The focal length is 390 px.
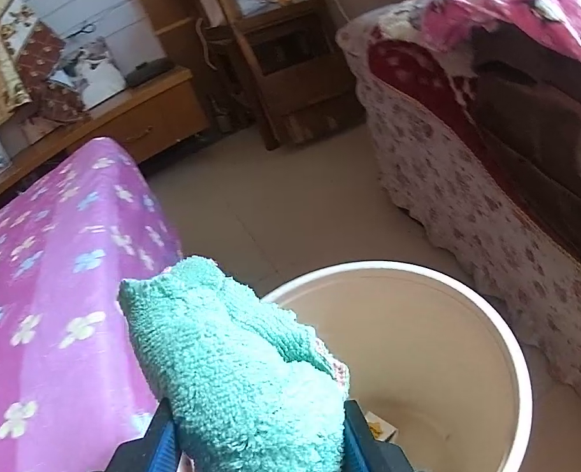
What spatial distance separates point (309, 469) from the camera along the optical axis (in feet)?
0.295

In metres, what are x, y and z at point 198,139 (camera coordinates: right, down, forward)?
(-0.404, -0.444, 1.708)

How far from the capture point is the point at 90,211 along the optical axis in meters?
0.452

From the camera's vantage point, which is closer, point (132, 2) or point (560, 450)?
point (560, 450)

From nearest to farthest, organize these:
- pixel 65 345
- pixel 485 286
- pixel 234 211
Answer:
pixel 65 345, pixel 485 286, pixel 234 211

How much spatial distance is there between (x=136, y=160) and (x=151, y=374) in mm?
1470

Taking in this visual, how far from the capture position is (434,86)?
0.518 metres

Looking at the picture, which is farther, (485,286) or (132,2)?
(132,2)

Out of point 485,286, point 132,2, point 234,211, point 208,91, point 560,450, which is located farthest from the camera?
point 208,91

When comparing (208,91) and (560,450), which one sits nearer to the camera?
(560,450)

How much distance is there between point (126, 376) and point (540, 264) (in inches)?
19.91

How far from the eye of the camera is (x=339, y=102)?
137.9cm

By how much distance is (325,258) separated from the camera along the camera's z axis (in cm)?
92.6

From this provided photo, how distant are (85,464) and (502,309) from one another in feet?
2.292

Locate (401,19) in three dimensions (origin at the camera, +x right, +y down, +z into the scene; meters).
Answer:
(0.179, -0.349, 0.538)

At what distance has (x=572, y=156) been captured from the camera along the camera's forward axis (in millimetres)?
319

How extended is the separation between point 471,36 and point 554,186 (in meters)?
0.194

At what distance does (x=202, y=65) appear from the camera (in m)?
1.620

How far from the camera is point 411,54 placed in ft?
1.729

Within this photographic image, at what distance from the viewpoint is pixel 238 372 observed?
0.359ft

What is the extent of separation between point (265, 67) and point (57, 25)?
0.920 m

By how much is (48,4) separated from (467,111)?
1.658 meters

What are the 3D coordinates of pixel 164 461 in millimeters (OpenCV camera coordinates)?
(-31, 55, 81)
